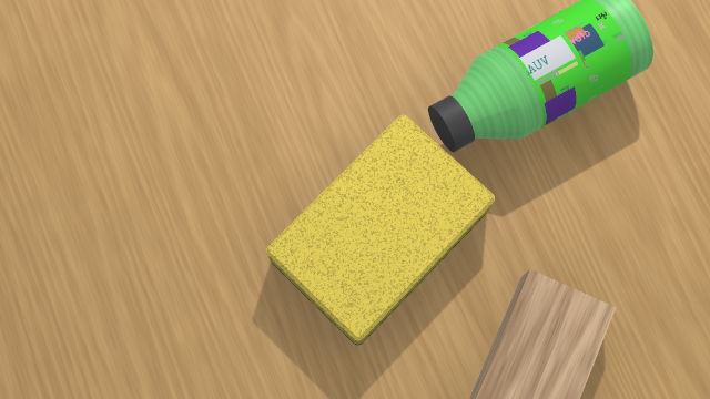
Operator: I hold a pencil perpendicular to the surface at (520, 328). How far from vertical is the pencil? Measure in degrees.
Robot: 0
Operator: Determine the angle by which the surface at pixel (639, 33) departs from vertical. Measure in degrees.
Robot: 63
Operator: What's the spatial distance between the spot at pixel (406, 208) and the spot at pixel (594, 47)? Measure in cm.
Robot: 13.8
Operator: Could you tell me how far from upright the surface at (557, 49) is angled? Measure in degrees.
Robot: 86
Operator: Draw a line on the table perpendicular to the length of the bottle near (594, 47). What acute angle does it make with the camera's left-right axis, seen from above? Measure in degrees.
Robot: 60
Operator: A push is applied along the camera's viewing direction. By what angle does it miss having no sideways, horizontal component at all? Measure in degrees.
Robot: 14
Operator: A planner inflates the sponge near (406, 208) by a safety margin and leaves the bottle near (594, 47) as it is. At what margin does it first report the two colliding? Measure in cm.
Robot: 0.5
